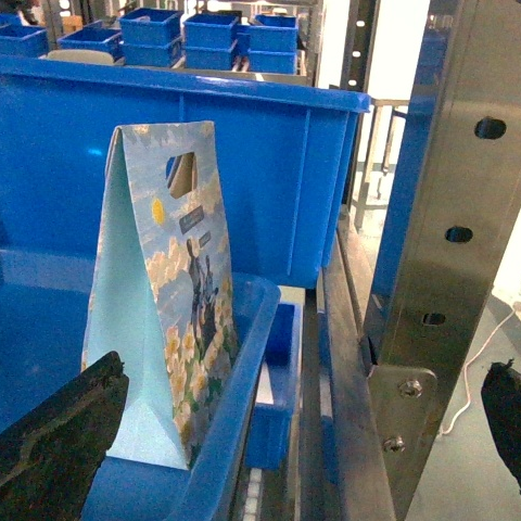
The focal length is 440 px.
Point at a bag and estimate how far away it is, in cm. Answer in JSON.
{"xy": [165, 315], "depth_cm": 18.6}
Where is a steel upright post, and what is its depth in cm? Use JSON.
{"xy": [453, 251], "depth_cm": 20.7}
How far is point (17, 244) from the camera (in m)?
0.403
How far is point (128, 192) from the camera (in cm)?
16.9
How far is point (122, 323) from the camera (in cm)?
18.8
